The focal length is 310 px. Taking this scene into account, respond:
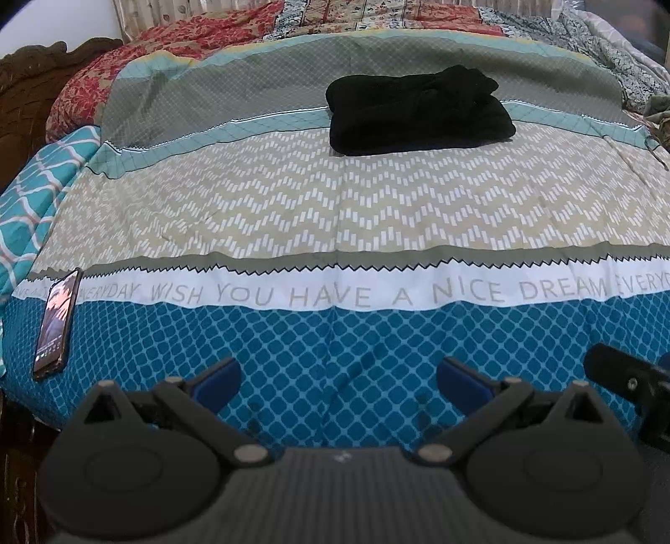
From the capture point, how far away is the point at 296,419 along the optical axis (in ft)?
0.616

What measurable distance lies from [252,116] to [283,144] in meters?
0.172

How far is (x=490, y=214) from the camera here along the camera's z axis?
11.10 inches

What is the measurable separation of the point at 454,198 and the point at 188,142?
49.9 centimetres

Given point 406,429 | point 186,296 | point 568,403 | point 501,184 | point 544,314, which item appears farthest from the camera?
point 501,184

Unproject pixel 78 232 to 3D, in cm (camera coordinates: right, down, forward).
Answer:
(-46.1, -9.9, 39.0)

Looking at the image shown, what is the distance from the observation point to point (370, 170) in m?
0.355

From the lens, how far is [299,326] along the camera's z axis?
9.03 inches

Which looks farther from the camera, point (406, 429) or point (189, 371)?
point (189, 371)

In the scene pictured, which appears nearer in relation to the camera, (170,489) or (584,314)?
(170,489)

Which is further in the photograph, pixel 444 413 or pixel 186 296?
pixel 186 296

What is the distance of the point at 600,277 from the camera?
8.39 inches

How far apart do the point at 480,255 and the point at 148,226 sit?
377 millimetres

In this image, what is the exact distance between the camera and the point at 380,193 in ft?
1.057

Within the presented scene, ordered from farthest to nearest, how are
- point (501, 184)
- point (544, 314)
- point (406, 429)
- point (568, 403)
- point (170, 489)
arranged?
point (501, 184) → point (544, 314) → point (406, 429) → point (568, 403) → point (170, 489)

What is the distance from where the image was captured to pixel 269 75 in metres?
0.550

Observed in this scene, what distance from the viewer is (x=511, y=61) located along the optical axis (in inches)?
18.10

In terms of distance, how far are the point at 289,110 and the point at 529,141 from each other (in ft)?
1.339

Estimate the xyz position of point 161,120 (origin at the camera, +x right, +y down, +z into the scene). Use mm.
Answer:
(-420, -389, 558)

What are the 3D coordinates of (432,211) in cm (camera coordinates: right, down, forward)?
(8.7, -7.5, 29.1)

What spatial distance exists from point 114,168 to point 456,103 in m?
0.683

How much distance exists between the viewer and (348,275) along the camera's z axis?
0.844ft

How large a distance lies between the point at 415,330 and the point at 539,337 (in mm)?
95
